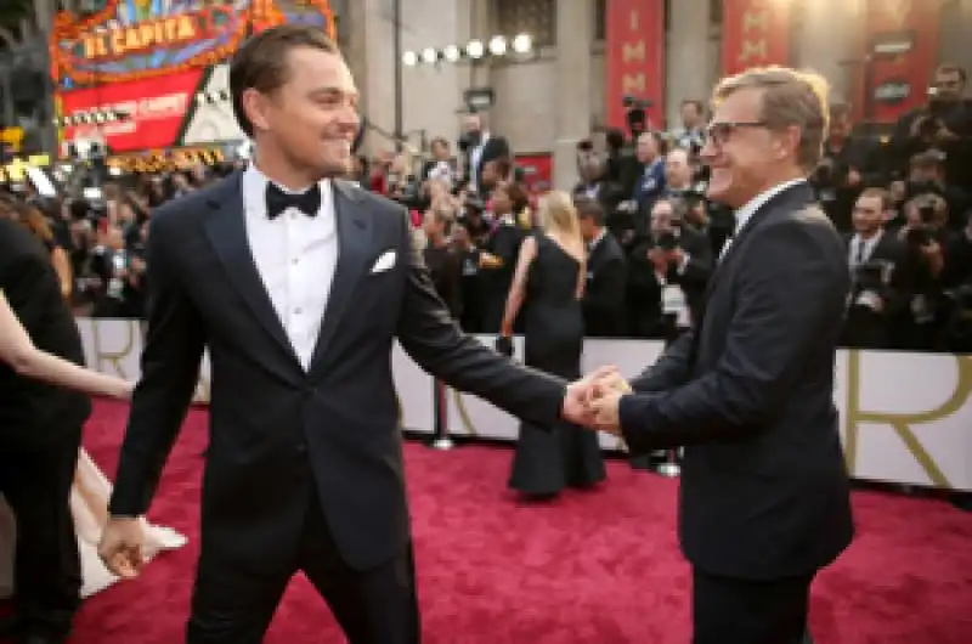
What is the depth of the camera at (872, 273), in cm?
471.9
